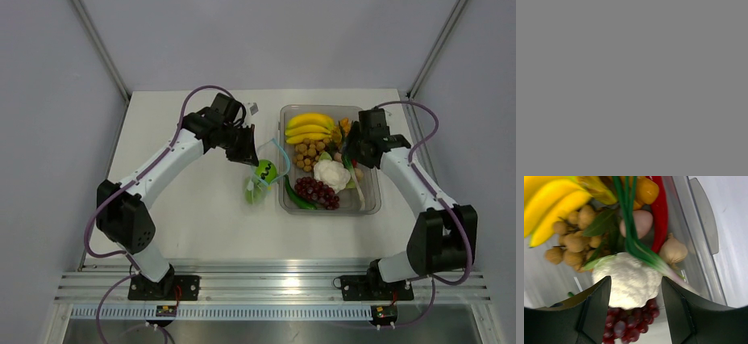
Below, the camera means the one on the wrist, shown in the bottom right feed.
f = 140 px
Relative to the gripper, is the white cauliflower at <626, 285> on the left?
yep
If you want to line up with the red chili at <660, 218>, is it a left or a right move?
right
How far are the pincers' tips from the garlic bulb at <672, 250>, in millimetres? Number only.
99
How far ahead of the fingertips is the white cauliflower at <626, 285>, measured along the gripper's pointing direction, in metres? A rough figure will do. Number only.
0.02
